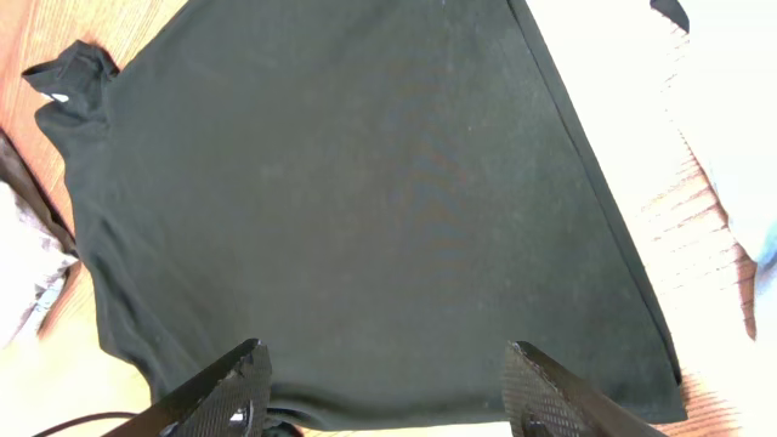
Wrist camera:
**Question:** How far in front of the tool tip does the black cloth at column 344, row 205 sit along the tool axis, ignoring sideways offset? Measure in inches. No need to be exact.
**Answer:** ~9in.

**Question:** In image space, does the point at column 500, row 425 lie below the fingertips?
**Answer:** Yes.

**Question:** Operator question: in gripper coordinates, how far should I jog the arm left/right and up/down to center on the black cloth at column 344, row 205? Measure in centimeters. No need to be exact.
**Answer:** 4cm to the left, then 6cm down.

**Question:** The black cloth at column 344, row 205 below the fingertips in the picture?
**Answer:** No.

